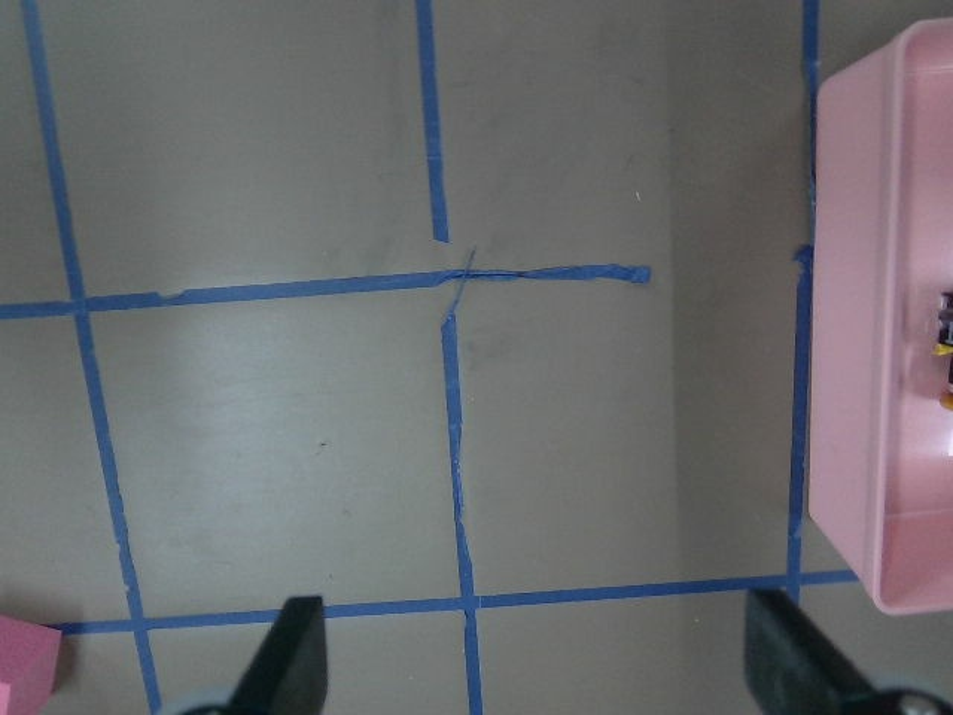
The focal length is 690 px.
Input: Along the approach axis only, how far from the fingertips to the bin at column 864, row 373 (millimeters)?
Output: 233 millimeters
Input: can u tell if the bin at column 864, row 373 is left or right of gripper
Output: Right
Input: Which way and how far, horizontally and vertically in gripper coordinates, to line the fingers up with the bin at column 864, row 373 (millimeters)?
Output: Right by 202 millimeters, up by 27 millimeters
